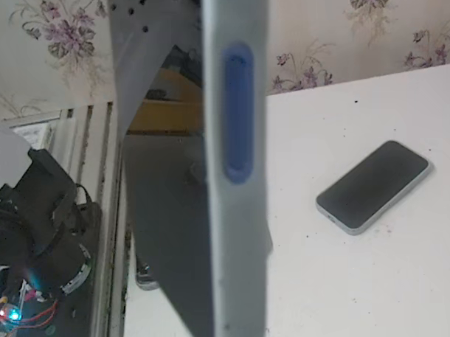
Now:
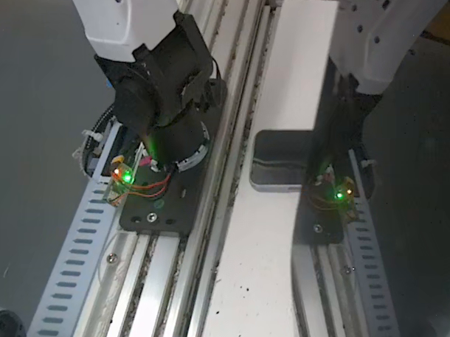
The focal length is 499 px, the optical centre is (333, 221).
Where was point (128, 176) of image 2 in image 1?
[15, 314]
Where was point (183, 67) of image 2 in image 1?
[48, 195]
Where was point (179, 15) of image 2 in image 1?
[33, 151]
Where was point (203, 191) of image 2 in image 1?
[94, 307]
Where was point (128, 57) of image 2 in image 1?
out of view
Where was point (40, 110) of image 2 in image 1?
out of view
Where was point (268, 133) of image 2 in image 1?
hidden
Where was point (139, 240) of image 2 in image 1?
out of view
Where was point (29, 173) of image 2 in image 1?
out of view
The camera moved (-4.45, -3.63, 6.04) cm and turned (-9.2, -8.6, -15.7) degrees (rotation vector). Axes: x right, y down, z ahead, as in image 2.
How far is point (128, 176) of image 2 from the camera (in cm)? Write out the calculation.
In image 1: (15, 314)
Lens distortion: small, but non-square pixels can throw off triangulation
Estimated depth ≈ 50.4 cm
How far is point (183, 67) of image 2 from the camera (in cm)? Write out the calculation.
In image 1: (48, 195)
Lens distortion: small, but non-square pixels can throw off triangulation
Estimated depth ≈ 44.6 cm
